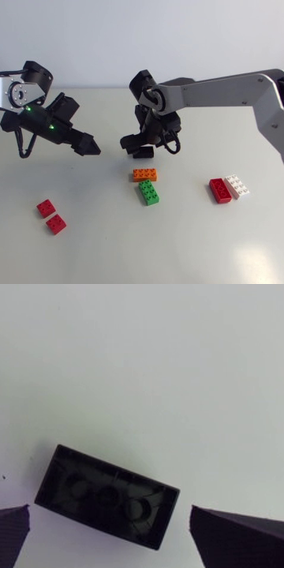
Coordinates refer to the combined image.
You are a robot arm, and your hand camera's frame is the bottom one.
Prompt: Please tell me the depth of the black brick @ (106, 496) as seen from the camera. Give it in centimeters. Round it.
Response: About 13 cm.

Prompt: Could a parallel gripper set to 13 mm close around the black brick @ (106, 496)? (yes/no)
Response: no

